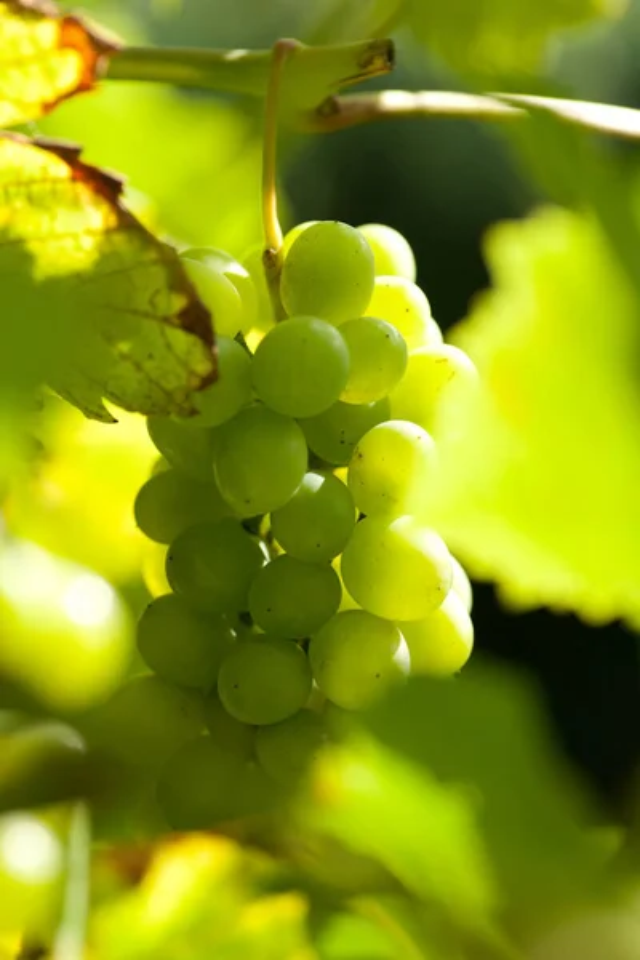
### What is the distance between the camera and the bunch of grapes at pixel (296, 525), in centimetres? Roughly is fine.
Roughly 34 centimetres.

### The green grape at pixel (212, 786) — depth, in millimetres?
Around 336 millimetres.

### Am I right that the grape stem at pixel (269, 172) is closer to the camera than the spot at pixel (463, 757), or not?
Nope

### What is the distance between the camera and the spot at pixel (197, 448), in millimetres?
349 millimetres, roughly.

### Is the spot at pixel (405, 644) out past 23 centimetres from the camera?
Yep

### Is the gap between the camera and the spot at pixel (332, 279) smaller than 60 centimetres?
Yep

